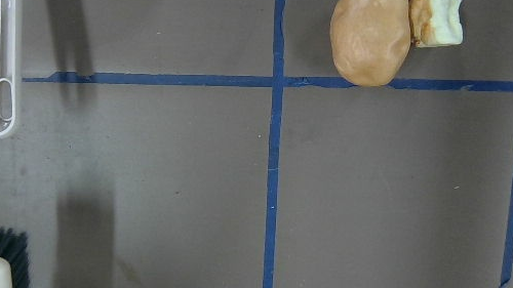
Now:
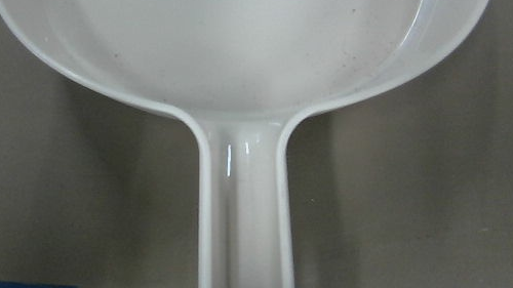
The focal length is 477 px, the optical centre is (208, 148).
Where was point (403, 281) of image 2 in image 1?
[118, 59]
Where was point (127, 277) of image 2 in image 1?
out of view
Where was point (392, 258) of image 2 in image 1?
[112, 49]
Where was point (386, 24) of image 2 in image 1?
out of view
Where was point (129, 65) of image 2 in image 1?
out of view
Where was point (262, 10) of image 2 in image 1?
out of view
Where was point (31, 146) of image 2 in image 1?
out of view
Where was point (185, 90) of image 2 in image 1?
out of view
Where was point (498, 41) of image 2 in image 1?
out of view
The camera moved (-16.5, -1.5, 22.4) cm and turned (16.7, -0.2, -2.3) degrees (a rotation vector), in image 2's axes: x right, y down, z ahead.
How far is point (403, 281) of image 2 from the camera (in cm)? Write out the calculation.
Match in image 1: (118, 59)
Lens distortion: small
With the camera's turn undone = (118, 59) rotated by (-16.7, 0.2, 2.3) degrees = (122, 196)
Shift in x = 122 - 403 = -281 px
Pixels from centre = 122 - 208 = -86 px
Depth = (focal length * move right - pixels from centre * move ahead) / shift = (477 * (-16.5) - (-86) * 22.4) / (-281) = (-7870.5 - (-1926.4)) / (-281) = -5944.1 / (-281) = 21.2 cm
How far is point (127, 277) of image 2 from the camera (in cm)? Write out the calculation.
Match in image 1: out of view, so can't triangulate
Depth ~ 21.3 cm
